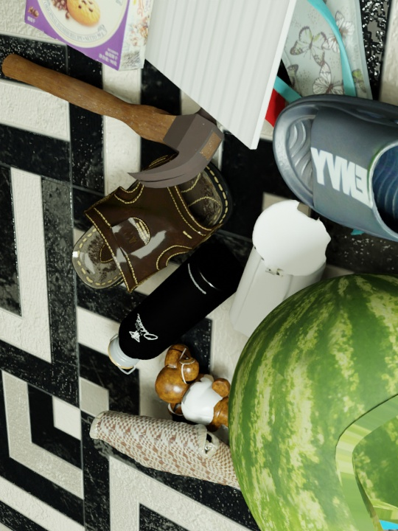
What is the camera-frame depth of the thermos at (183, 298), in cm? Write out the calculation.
Opposite edges: (116, 365), (233, 253)
True size across the view: about 18.8 cm
Size in pixels = sqrt((233 - 116)^2 + (365 - 253)^2) = 162 px
Focal length: about 680 px
Depth = focal length * true size / size in pixels = 680 * 18.8 / 162 = 78.9 cm
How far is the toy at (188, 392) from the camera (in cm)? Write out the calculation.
Opposite edges: (161, 369), (228, 424)
True size across the view: about 10.1 cm
Size in pixels = sqrt((228 - 161)^2 + (424 - 369)^2) = 87 px
Depth = focal length * true size / size in pixels = 680 * 10.1 / 87 = 78.9 cm
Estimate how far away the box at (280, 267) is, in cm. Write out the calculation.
Opposite edges: (289, 199), (250, 336)
True size across the view: about 13.7 cm
Size in pixels = sqrt((289 - 250)^2 + (336 - 199)^2) = 142 px
Depth = focal length * true size / size in pixels = 680 * 13.7 / 142 = 65.6 cm
